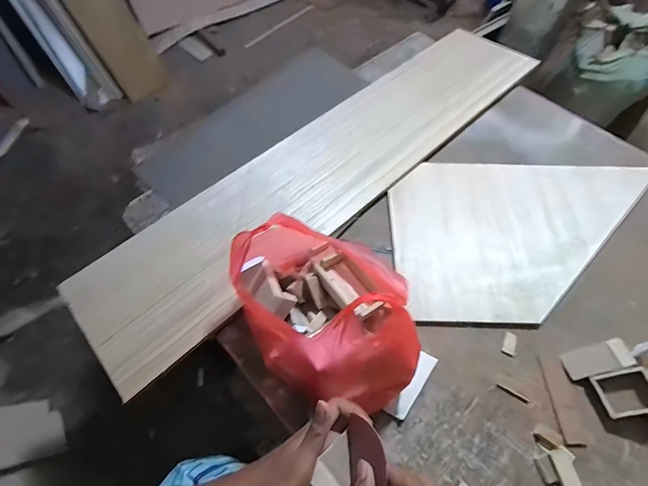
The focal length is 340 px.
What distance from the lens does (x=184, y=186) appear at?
1064mm

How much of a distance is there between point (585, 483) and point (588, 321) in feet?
0.977

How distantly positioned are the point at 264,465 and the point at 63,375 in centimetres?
161.1

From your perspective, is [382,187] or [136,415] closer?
[382,187]

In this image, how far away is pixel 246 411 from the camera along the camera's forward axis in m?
1.425

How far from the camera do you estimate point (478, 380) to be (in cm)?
67.9

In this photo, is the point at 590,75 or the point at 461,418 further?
the point at 590,75

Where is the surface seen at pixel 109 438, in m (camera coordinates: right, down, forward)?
(-0.789, 0.720, 1.253)

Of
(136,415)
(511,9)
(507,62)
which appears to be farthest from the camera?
(511,9)

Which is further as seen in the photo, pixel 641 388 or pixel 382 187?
pixel 382 187

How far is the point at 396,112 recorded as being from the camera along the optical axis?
1015 mm

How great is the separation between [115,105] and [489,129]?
225.6cm

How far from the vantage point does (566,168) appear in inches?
36.23

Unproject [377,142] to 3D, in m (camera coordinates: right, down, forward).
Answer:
(0.150, -0.280, 0.949)

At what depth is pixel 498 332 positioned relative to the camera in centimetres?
71.4

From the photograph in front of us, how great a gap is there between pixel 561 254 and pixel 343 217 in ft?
1.682

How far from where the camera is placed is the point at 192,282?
0.753m

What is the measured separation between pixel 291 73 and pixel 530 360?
3.442ft

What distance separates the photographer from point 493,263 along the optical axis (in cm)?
79.2

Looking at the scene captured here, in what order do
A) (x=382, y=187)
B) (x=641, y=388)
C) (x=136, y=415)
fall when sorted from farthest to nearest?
(x=136, y=415), (x=382, y=187), (x=641, y=388)

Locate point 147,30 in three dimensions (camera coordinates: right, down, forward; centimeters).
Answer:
(-115.9, -139.2, 223.5)

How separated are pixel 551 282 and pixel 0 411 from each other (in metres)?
1.775

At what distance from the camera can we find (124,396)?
24.19 inches
